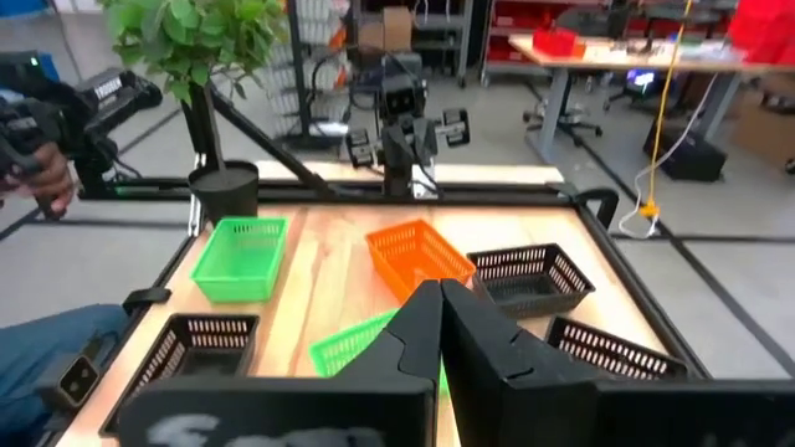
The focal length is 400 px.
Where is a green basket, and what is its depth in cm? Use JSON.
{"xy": [255, 261], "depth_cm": 65.6}
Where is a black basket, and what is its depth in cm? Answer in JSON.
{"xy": [531, 279], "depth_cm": 63.5}
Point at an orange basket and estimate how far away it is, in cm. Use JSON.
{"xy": [413, 253], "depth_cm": 67.7}
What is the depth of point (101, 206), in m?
2.196
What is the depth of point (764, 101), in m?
2.910
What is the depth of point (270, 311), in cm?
57.3
